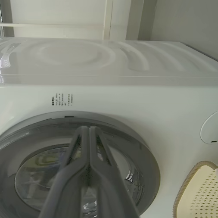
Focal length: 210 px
| camera depth of the surface at 135,181 | 0.558 meters |
| camera depth of the whole washing machine at 82,94 | 0.439 meters |
| straight-line distance the surface at 215,102 to the whole washing machine at 82,94 | 0.301 meters |
| the surface at 156,29 observed depth | 1.103 meters |
